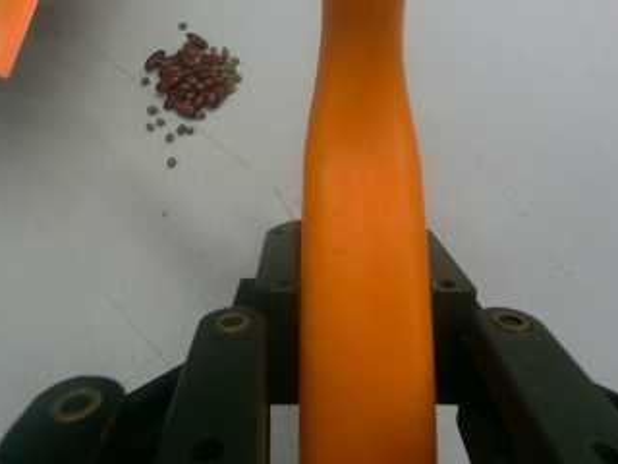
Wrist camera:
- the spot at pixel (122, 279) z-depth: 19.2 centimetres.
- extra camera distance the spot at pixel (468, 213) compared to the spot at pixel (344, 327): 13.7 centimetres.
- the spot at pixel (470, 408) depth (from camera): 7.4 centimetres.
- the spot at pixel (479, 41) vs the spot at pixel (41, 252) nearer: The spot at pixel (41, 252).
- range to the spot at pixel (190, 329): 18.2 centimetres.
